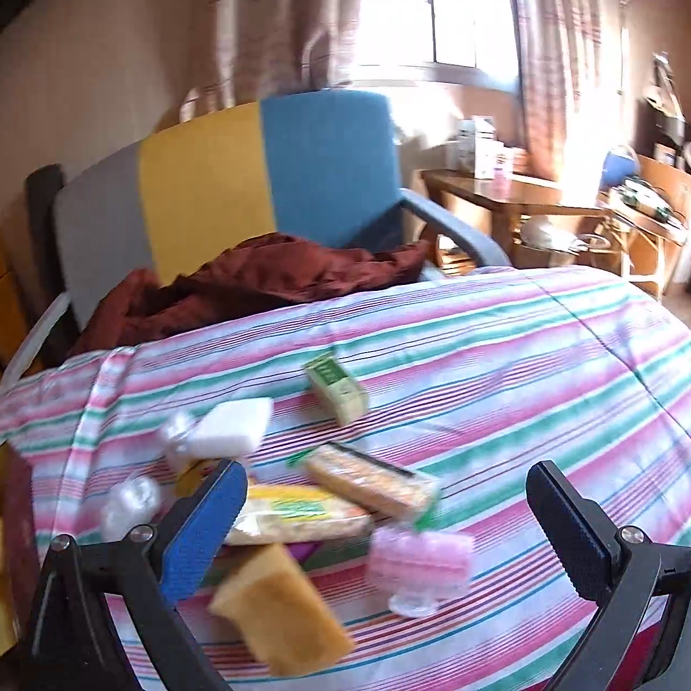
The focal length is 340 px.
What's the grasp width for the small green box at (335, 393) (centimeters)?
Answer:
3.7 centimeters
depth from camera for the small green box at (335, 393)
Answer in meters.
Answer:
0.296 meters
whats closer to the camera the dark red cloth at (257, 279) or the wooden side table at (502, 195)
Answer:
The dark red cloth
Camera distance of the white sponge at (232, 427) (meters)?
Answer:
0.235 meters
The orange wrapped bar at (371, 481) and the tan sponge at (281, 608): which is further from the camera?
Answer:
The orange wrapped bar
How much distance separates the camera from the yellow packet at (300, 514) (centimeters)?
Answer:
18.5 centimeters
